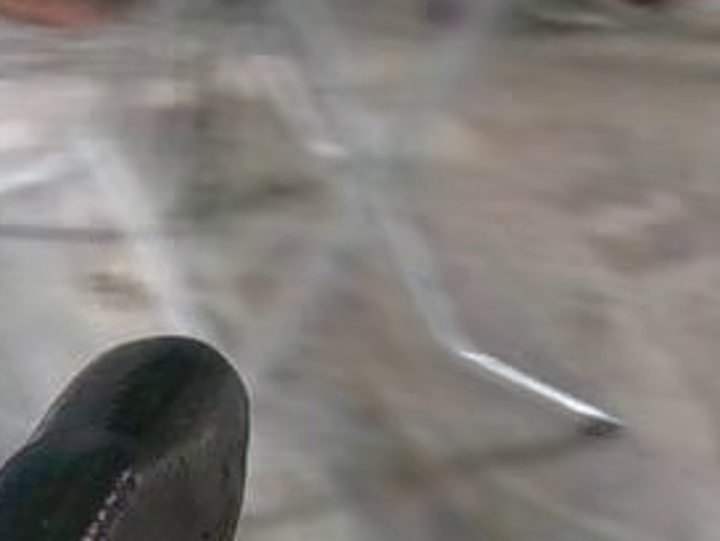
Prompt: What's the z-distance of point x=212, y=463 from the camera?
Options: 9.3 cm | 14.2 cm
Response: 9.3 cm

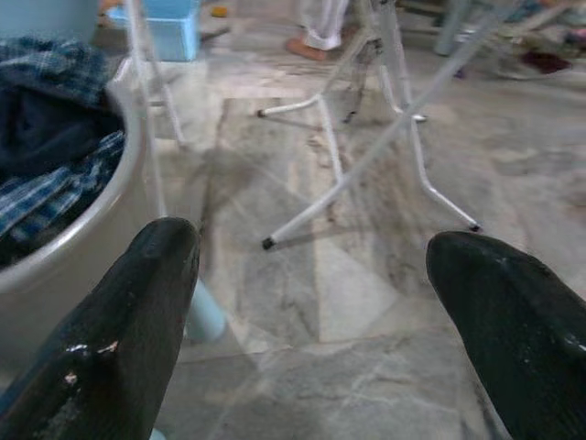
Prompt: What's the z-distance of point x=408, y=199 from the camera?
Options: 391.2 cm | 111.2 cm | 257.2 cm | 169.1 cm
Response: 111.2 cm

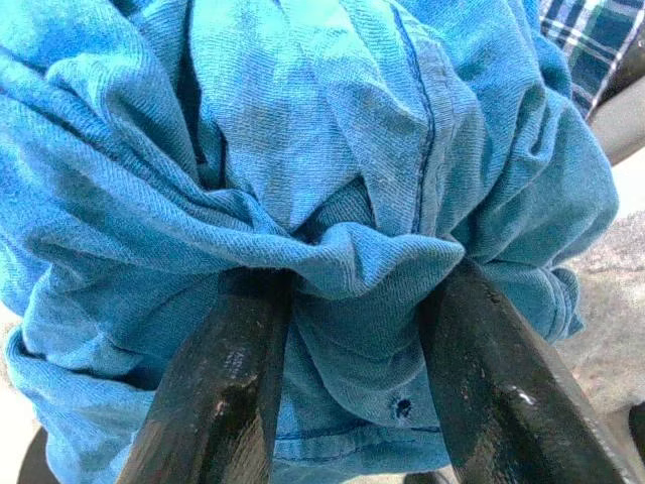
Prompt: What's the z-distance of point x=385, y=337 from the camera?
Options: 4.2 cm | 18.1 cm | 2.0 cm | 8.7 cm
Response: 8.7 cm

